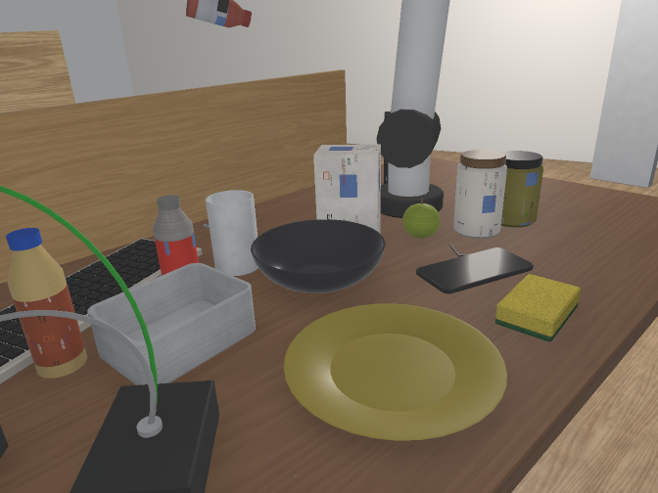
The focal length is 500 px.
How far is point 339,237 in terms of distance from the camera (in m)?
0.789

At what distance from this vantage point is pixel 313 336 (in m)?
0.574

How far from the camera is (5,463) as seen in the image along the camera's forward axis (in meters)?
0.432

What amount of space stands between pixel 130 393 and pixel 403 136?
2.088ft

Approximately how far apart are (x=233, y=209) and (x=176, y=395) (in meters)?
0.326

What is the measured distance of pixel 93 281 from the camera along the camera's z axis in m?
0.713

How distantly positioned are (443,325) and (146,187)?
83.6 cm

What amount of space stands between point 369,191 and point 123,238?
2.199ft

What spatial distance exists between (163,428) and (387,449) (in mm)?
190

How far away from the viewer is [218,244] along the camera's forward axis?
734mm

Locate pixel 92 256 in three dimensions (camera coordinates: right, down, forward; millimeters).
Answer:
(-400, 17, 835)

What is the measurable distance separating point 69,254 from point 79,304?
1.621ft

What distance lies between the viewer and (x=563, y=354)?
1.802 feet

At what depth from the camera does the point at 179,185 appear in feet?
4.005

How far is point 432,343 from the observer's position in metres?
0.568

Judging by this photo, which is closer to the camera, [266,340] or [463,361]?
[463,361]

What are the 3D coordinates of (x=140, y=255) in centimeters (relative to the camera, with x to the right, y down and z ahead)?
(-30.2, 1.5, 79.2)

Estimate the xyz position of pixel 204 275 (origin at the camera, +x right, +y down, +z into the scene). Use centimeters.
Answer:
(-16.5, 3.8, 65.7)

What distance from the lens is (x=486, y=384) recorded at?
488mm
